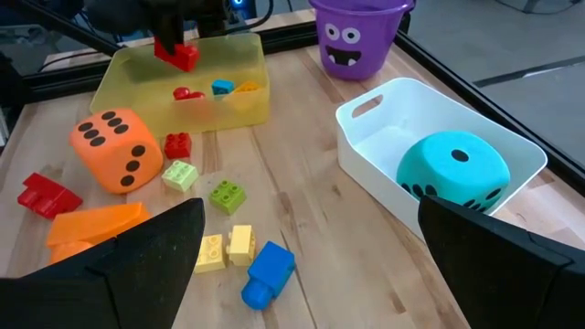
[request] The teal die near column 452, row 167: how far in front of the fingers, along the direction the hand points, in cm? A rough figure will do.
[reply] approx. 17 cm
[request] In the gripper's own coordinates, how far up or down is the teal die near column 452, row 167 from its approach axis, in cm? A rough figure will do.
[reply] 5 cm down
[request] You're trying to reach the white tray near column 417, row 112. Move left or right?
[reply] right
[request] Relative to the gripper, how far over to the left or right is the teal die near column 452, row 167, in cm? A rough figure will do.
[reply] 14 cm to the right
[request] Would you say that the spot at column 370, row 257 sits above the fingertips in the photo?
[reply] no
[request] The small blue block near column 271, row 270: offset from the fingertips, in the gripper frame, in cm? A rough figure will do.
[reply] 3 cm to the left, 14 cm down, 13 cm forward
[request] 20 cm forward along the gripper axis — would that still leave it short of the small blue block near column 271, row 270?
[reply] no
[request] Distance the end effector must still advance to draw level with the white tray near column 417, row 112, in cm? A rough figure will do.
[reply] approx. 33 cm
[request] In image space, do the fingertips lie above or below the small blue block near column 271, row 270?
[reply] above
